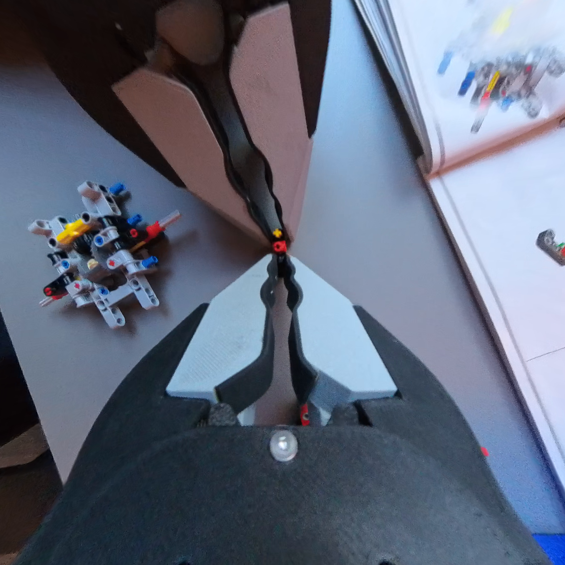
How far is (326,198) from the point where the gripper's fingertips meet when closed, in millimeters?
49

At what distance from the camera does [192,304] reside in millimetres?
175

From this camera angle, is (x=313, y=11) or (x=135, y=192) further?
(x=135, y=192)

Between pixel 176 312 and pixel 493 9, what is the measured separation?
0.248m

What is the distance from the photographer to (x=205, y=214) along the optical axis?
164 millimetres

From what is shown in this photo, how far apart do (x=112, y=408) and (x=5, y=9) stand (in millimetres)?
280

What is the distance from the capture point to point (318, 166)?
150 mm

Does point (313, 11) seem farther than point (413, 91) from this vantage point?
No

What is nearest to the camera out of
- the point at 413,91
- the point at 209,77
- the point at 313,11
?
the point at 313,11

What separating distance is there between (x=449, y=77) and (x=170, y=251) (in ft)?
0.631

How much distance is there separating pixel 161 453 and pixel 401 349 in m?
0.071

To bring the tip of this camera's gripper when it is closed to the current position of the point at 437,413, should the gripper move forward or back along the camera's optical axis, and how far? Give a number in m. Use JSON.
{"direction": "back", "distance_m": 0.093}

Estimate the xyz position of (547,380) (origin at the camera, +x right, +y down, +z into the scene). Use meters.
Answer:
(0.162, 0.060, 0.145)

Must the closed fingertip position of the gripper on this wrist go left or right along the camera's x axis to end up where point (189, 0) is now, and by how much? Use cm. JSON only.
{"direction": "left", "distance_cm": 3.1}

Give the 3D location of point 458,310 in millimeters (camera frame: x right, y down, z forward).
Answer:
(112, 17, 150)

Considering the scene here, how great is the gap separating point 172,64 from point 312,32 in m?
0.052

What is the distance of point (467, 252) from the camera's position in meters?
0.141

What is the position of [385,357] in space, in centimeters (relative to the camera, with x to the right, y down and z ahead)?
(3.2, 2.4, 7.4)

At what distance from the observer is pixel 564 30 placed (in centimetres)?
11.0

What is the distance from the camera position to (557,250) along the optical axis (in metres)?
0.134

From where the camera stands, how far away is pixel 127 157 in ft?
0.542

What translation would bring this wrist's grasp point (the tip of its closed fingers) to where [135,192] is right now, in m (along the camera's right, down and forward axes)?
(-0.104, -0.050, 0.015)

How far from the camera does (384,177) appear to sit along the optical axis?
0.146 m

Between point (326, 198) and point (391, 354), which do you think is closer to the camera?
point (391, 354)

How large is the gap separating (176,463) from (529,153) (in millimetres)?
206

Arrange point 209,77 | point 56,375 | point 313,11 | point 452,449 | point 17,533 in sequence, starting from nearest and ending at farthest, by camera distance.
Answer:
point 452,449, point 313,11, point 209,77, point 56,375, point 17,533

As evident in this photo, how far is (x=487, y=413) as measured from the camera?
15.7 cm
